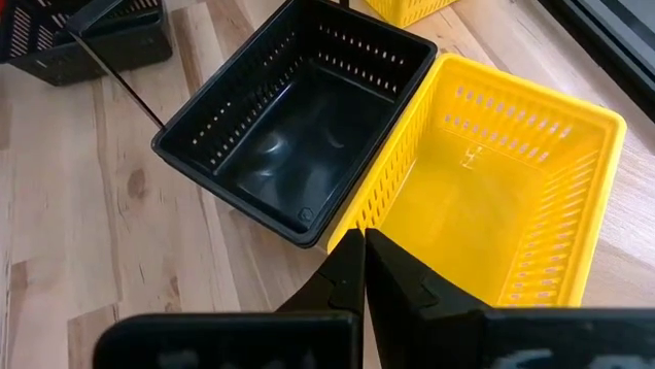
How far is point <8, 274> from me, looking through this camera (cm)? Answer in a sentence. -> The z-distance from the camera to point <8, 274> is 28.8 centimetres.
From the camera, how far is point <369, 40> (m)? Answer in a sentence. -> The depth of point <369, 40> is 0.243 metres.
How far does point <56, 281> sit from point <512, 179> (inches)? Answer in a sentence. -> The vector from point <512, 179> to point <56, 281> has a length of 15.0 inches.
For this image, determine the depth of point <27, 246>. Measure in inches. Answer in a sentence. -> The camera is separated from point <27, 246> by 11.7 inches.
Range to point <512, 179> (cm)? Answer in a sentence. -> The estimated depth of point <512, 179> from the camera is 25.3 centimetres.
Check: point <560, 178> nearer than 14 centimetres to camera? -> Nope.
